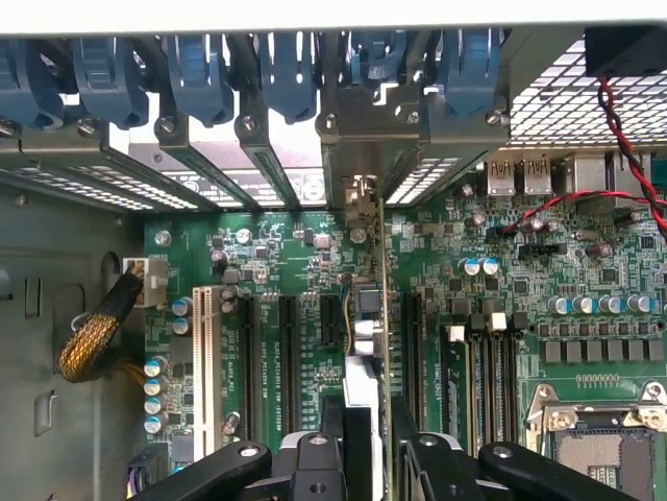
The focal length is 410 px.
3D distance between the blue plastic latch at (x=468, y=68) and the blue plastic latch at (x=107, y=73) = 3.1 inches
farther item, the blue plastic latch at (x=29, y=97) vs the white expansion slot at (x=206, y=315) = the white expansion slot
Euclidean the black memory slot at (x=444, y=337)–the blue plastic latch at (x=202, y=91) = 6.5 inches
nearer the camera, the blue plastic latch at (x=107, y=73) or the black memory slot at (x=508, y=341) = the blue plastic latch
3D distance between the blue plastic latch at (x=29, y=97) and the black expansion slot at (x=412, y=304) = 6.7 inches
